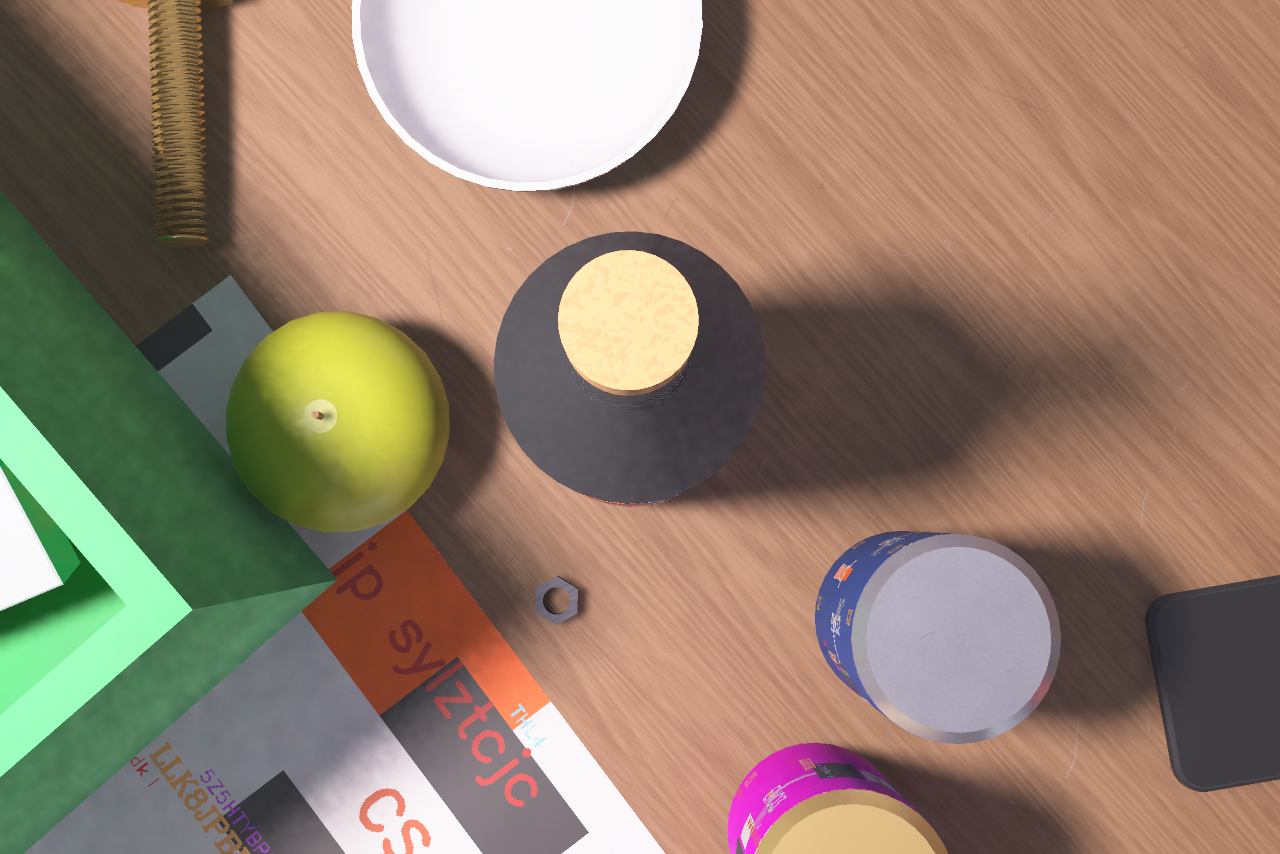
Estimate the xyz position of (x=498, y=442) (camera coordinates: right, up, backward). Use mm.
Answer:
(-54, -6, -673)

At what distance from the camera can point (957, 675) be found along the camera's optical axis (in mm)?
548

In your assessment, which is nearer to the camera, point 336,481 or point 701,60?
point 336,481

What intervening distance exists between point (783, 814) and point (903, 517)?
0.16 m

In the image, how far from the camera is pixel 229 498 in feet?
1.99

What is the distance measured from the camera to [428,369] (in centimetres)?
62.6

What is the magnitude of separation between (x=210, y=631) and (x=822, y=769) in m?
0.21

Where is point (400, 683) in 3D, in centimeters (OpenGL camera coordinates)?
(-9.1, -9.8, -66.8)

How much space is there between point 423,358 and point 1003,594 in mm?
221

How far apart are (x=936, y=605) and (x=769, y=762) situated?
129 millimetres

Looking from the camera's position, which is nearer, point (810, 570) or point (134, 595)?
point (134, 595)

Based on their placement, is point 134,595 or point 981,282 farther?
point 981,282

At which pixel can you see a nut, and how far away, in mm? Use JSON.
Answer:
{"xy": [549, 614], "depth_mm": 661}

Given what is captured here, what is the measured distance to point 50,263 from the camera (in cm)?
65.1

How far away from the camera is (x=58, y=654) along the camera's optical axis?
2.182 feet

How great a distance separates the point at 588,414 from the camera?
44.4 cm

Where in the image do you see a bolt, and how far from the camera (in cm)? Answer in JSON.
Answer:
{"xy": [178, 118], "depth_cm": 64.9}

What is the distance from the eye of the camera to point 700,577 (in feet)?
2.20

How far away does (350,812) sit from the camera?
0.67m
